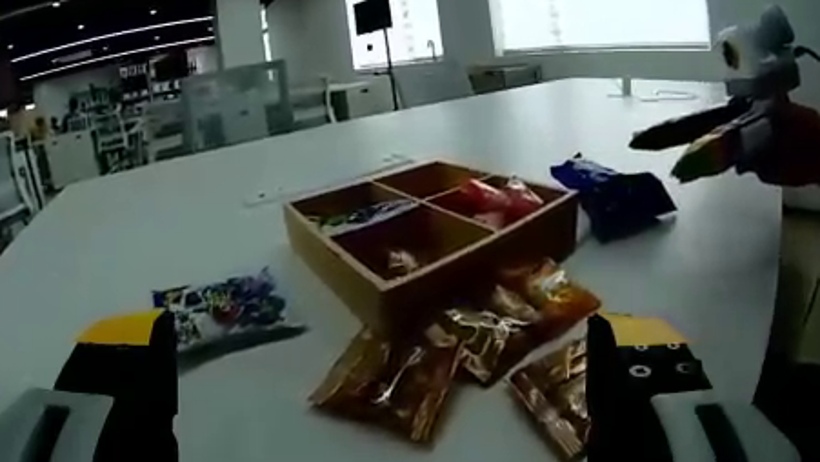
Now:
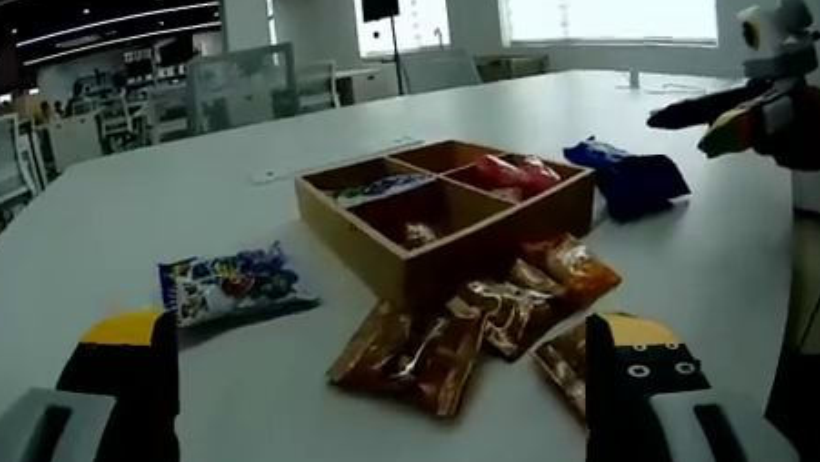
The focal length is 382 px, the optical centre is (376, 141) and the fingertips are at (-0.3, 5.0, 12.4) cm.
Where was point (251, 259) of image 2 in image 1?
[241, 285]
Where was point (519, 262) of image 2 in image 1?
[498, 289]
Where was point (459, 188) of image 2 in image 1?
[441, 214]
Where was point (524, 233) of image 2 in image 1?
[503, 260]
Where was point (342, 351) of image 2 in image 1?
[326, 377]
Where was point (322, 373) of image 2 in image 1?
[306, 398]
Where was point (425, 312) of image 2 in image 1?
[403, 340]
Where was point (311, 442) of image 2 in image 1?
out of view
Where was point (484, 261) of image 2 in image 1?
[463, 288]
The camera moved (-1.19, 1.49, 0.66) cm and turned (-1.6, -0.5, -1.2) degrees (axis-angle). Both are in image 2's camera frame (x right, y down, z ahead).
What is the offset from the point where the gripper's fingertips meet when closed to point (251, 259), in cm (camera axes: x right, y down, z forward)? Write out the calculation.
Same point in image 1: (241, 285)
Lens distortion: too large to triangulate
Estimated depth: about 27.7 cm
Right of the camera: about -9.8 cm
Down from the camera: about 9.2 cm
Offset = (right, down, depth) - fingertips = (-9.8, 9.2, 27.7) - (-0.3, 5.0, 12.4) = (-9.5, 4.2, 15.3) cm
Between the fingers? no
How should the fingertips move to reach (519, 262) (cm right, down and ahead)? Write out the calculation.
Same point in image 1: (498, 289)
Lens distortion: noticeable, but triangulation still works here
Without the rotation = (498, 289) rotated by (1.6, 0.5, 1.2) degrees = (497, 280)
Disparity in x = 497 - 519 = -22 px
Pixels from centre = 497 - 376 = 121 px
Depth = (focal length * move right - pixels from centre * move ahead) / disparity = (382 * (-1.19) - 121 * 0.66) / (-22) = (-454.58 - 79.86) / (-22) = -534.44 / (-22) = 24.3 cm
Right of the camera: about 9.9 cm
Down from the camera: about 8.4 cm
Offset = (right, down, depth) - fingertips = (9.9, 8.4, 24.3) - (-0.3, 5.0, 12.4) = (10.2, 3.4, 11.9) cm
Between the fingers? no
